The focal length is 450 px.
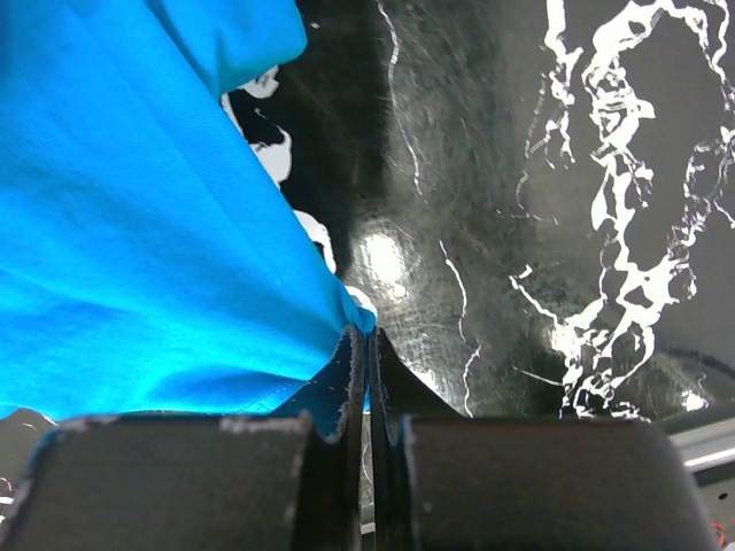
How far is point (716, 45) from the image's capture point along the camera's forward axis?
0.556 ft

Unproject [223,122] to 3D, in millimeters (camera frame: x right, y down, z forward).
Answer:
(-49, -52, 146)

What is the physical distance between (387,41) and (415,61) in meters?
0.01

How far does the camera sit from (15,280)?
15.4 centimetres

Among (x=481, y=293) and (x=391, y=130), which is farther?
(x=481, y=293)

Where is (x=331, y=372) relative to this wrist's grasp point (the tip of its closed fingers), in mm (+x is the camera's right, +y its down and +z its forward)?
(-8, 2, -46)

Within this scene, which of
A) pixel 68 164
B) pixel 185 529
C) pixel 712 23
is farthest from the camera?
pixel 712 23

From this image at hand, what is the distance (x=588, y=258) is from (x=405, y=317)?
0.09 m

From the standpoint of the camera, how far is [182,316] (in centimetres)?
16.1

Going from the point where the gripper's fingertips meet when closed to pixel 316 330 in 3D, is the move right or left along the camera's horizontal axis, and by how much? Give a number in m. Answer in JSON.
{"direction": "left", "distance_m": 0.019}

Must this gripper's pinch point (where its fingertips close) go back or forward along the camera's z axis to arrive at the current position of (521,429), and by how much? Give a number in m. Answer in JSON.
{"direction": "back", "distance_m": 0.116}

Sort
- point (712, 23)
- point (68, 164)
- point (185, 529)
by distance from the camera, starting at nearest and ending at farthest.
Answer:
point (185, 529) < point (68, 164) < point (712, 23)

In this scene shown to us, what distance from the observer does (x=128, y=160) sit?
0.477 ft

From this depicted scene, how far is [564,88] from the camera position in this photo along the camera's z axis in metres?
0.17

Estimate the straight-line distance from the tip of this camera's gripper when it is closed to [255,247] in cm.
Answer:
5.1

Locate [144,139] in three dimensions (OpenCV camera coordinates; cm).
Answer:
(-7.4, -4.6, 14.4)

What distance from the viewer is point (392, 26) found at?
15.5 cm

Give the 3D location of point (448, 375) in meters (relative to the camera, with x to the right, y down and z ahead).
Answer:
(0.038, 0.048, 0.225)

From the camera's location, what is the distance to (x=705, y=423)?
0.861 feet

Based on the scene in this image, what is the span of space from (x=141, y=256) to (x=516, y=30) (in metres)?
0.15

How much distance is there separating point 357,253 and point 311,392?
0.344ft

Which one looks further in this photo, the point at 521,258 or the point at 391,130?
the point at 521,258

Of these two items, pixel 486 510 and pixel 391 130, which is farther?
pixel 391 130

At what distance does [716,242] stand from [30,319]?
0.950 feet

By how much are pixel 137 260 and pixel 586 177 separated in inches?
6.97

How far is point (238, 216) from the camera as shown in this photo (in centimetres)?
15.5

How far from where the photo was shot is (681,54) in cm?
16.9
